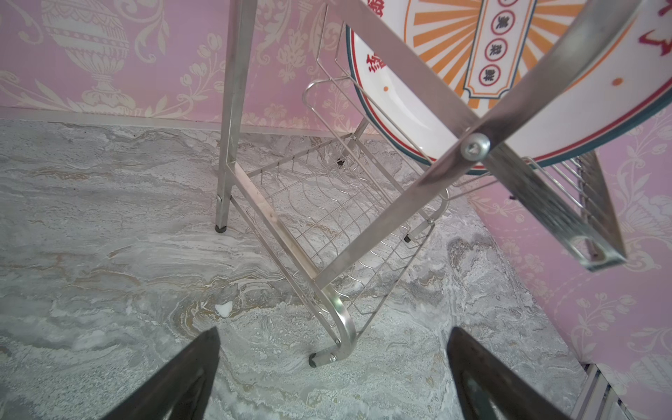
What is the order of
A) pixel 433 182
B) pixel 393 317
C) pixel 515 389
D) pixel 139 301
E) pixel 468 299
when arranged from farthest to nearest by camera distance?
1. pixel 468 299
2. pixel 393 317
3. pixel 139 301
4. pixel 433 182
5. pixel 515 389

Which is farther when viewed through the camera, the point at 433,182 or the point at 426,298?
the point at 426,298

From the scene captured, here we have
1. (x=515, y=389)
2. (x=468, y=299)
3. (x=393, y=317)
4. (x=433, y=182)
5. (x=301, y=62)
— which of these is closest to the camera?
(x=515, y=389)

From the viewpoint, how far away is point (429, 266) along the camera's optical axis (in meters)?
0.523

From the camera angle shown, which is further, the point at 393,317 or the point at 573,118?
the point at 393,317

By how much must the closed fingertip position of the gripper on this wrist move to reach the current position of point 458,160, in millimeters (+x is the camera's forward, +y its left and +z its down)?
(9, -55, -69)

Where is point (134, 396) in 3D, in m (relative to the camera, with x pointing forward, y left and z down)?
(0.061, 0.052, 0.046)

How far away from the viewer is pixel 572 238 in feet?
0.311

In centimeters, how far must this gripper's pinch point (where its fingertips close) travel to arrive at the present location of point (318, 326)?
28.5

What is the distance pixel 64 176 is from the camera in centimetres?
31.1

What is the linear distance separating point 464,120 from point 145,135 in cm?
48.0

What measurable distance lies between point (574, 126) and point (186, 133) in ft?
1.679

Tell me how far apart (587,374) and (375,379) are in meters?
0.593

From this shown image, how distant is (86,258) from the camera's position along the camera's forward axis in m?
0.278

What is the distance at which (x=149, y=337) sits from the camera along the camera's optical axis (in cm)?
26.8

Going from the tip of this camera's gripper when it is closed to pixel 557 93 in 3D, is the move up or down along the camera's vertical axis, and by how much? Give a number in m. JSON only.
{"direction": "up", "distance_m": 0.085}

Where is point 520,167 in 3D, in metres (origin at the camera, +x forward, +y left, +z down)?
(0.095, -0.075, -0.015)

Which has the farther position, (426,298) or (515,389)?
(426,298)

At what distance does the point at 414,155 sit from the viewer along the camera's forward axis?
18.7 centimetres

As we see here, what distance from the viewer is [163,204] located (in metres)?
0.349

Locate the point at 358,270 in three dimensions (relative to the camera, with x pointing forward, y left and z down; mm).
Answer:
(436, -46, 111)

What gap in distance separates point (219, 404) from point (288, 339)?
0.097m

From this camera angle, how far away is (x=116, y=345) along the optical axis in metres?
0.253

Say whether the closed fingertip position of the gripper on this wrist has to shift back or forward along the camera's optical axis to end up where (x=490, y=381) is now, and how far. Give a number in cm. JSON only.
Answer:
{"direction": "back", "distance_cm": 2.4}

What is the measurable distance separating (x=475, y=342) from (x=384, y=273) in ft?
1.271

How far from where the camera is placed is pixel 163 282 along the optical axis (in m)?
0.300

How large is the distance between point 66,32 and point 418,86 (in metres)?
0.465
